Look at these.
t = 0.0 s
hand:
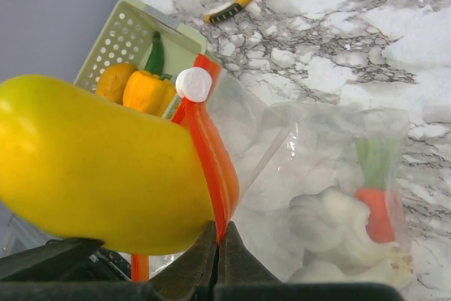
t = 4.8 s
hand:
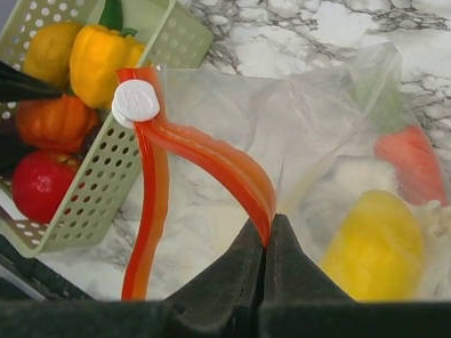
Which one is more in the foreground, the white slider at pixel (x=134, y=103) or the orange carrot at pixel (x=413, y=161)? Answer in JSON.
{"answer": "white slider"}
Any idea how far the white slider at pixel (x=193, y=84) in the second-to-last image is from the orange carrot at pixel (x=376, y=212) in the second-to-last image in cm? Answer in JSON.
{"answer_cm": 25.1}
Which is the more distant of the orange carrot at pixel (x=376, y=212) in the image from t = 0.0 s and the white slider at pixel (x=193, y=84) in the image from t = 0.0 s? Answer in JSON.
{"answer": "orange carrot"}
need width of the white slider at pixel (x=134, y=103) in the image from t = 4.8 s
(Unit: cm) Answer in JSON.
{"answer_cm": 1.6}
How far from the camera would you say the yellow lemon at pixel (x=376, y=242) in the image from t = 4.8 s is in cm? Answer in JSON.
{"answer_cm": 26.0}
